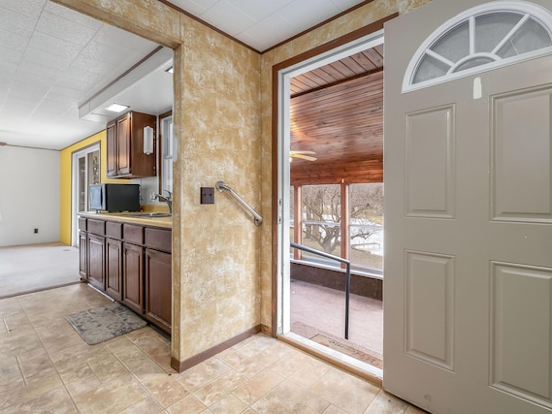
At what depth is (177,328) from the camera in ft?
6.02

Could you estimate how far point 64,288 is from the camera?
3.52 metres

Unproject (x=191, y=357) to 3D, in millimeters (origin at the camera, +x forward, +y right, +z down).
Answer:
(1856, -546, 978)

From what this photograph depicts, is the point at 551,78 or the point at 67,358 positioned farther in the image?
the point at 67,358

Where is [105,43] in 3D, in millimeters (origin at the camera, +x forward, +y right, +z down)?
(2256, -1336, -1287)

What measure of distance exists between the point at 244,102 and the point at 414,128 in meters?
1.26

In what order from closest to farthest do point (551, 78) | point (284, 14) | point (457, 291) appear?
point (551, 78), point (457, 291), point (284, 14)

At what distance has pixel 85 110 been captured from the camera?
3669 mm

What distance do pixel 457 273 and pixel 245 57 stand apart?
2004 mm

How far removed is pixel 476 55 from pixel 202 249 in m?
1.83

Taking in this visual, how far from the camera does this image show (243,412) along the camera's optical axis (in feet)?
4.78

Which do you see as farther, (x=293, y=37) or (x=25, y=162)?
(x=25, y=162)

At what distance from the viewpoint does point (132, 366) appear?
187 cm

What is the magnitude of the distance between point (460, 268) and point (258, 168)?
1521mm

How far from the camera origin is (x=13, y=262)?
15.9 ft

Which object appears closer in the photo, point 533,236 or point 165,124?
point 533,236

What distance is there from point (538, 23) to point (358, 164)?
4202 mm

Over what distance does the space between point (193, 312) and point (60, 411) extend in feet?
2.53

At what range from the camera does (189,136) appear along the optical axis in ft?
5.97

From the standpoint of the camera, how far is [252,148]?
2.23m

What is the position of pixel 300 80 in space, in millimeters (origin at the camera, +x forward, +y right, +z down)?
(2586, 226, -1156)

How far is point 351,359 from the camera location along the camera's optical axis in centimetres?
190

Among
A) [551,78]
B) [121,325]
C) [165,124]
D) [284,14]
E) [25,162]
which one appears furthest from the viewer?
[25,162]
